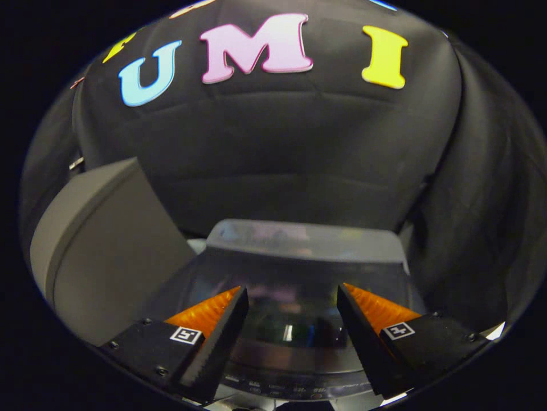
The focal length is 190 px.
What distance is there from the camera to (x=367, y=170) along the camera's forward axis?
48.8cm

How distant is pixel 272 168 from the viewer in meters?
0.54

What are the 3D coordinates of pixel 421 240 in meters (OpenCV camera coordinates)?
(0.507, 0.134, 0.482)

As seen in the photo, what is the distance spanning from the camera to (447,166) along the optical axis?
37.7 cm

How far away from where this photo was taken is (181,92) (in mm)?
388

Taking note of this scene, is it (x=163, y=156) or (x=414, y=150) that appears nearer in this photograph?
(x=414, y=150)

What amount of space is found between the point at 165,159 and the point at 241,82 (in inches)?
14.80

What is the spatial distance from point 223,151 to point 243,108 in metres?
0.16

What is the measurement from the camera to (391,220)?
22.90 inches

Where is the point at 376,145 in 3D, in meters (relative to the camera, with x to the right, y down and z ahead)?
(0.276, -0.191, 0.429)

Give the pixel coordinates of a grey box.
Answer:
[105,257]

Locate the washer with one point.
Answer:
(302,242)

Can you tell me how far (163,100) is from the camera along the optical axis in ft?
1.32

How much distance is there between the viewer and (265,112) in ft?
1.40

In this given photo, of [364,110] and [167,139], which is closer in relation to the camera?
[364,110]

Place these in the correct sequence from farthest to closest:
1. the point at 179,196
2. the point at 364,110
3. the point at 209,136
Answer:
the point at 179,196
the point at 209,136
the point at 364,110

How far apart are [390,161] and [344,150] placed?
143 mm

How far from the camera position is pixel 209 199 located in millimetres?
637

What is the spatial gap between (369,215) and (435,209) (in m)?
0.24
